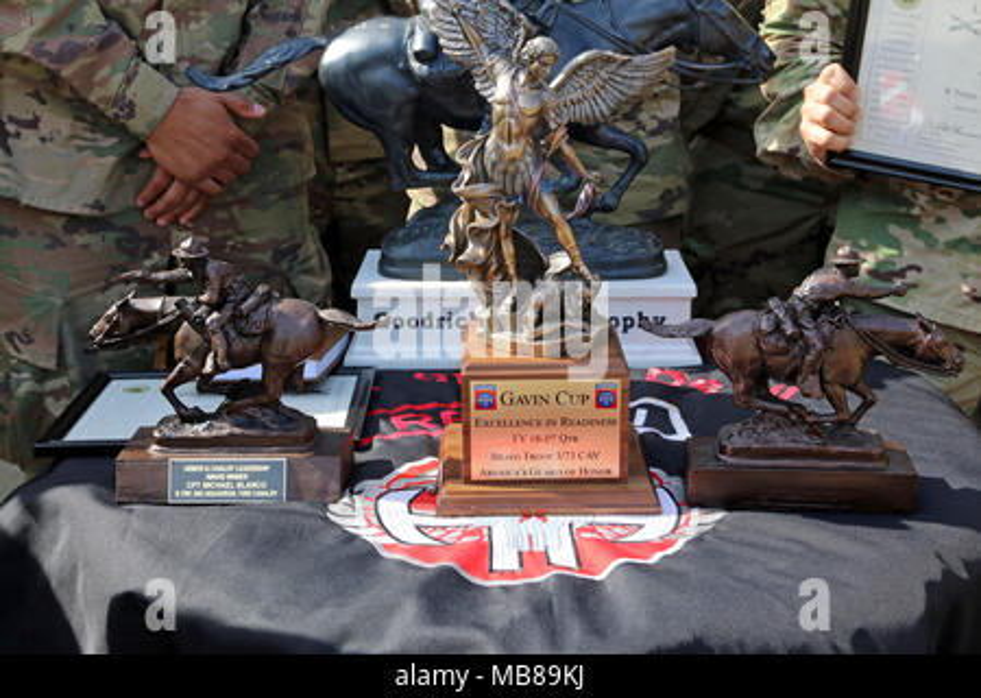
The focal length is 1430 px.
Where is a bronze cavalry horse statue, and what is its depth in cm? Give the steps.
Pixel: (836, 367)
Opposite edges: (642, 326), (962, 358)
Apparent size = sqrt((962 - 642)**2 + (358 - 326)**2) = 322 px
True size ~ 28.2 cm
Depth = focal length * true size / apparent size = 1430 * 28.2 / 322 = 125.2 cm
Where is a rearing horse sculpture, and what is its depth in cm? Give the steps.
Pixel: (192, 347)
Opposite edges: (90, 339), (373, 328)
Apparent size = sqrt((373 - 90)**2 + (339 - 328)**2) = 283 px
True size ~ 25.5 cm
Depth = focal length * true size / apparent size = 1430 * 25.5 / 283 = 128.9 cm
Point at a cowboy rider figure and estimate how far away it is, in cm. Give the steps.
Pixel: (212, 295)
Opposite edges: (173, 251), (229, 367)
Apparent size = sqrt((229 - 173)**2 + (367 - 251)**2) = 129 px
True size ~ 11.4 cm
Depth = focal length * true size / apparent size = 1430 * 11.4 / 129 = 126.4 cm
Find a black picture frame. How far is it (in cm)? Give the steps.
Pixel: (114, 446)
Opposite edges: (44, 432), (367, 393)
Apparent size = sqrt((367 - 44)**2 + (432 - 393)**2) = 325 px
True size ~ 31.0 cm
Depth = focal length * true size / apparent size = 1430 * 31.0 / 325 = 136.4 cm
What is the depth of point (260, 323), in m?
1.267
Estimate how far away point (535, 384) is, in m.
1.260
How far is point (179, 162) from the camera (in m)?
1.671
